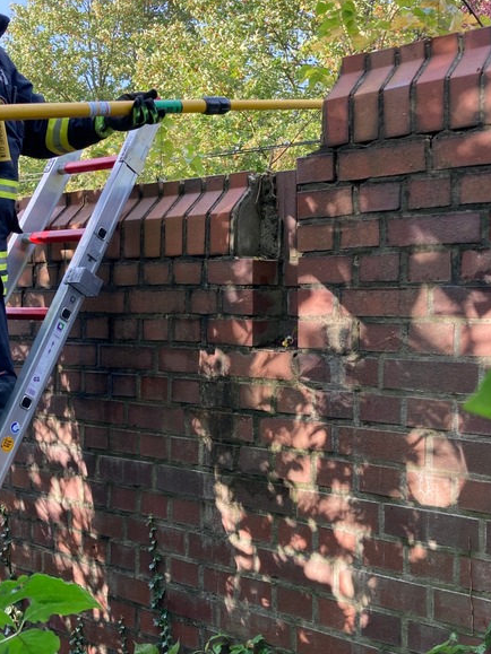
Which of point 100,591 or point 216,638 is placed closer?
point 216,638

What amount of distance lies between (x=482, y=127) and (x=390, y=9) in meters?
1.76

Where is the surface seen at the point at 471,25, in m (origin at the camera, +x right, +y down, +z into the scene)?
(0.78, -1.04, 3.24)

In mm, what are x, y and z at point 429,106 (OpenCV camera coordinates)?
(425, -510, 2176)

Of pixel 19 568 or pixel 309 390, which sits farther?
pixel 19 568

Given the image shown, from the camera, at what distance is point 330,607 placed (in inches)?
94.3

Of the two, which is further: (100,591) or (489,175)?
(100,591)

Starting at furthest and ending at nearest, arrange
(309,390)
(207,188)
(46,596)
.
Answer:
(207,188)
(309,390)
(46,596)

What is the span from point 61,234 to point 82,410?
0.59 meters

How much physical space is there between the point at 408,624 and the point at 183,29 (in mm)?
18931

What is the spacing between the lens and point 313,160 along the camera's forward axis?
2.42 m

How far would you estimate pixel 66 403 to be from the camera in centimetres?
323

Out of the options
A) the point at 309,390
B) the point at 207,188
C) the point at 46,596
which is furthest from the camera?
the point at 207,188

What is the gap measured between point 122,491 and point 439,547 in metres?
1.19

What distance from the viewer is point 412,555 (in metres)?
2.21

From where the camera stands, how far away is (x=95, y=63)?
24653 mm

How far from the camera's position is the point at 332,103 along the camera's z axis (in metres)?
2.38

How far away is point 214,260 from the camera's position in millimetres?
2734

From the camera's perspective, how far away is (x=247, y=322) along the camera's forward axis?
8.61 ft

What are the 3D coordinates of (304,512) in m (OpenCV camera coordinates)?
(0.15, 0.48, 2.46)

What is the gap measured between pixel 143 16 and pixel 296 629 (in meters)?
24.7

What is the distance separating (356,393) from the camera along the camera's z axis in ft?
7.65

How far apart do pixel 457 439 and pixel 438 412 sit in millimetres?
78
